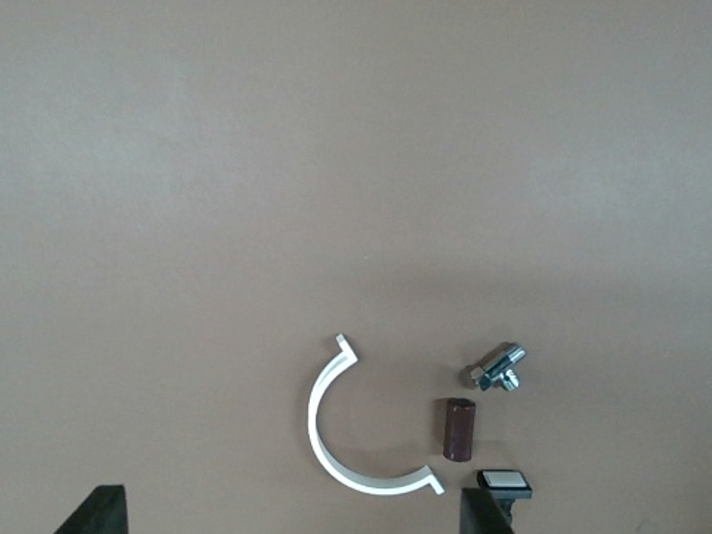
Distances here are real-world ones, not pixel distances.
Estimate the distance that separates the spot at pixel [394, 135] and the spot at pixel [264, 141]. Use a full sentence.
Answer:
Measured point to point, the spot at pixel [394, 135] and the spot at pixel [264, 141] are 12.6 centimetres apart.
Estimate the distance that separates the spot at pixel [270, 12] and the spot at pixel [423, 242]. Use a full sentence.
Answer:
Measured point to point, the spot at pixel [270, 12] and the spot at pixel [423, 242] are 26.4 centimetres apart.
Estimate the distance that separates the spot at pixel [27, 530] and the spot at pixel [441, 395]. Use a full sentence.
Answer:
Measured point to point, the spot at pixel [27, 530] and the spot at pixel [441, 395] are 46.8 centimetres apart.
What's the depth to the spot at pixel [270, 12]? Use a full sentence.
Answer:
The camera is separated from the spot at pixel [270, 12] by 54.7 centimetres.
Camera distance of the spot at pixel [394, 135]? Use a full sentence.
Answer:
The spot at pixel [394, 135] lies at roughly 57.0 centimetres from the camera.
